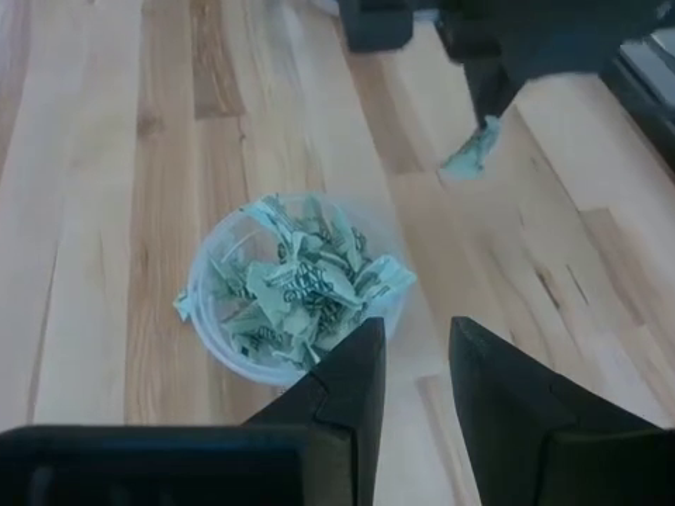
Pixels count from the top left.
From where the picture was taken, the spot at pixel 63,274 is about 291mm away.
From where the picture was taken, the spot at pixel 352,97 is about 381mm away.
From where the picture was taken, the spot at pixel 648,266 is about 290mm away.
From where the picture was taken, the spot at pixel 609,308 is about 274mm away.
From where the picture was taken, the spot at pixel 376,290 is about 215mm away.
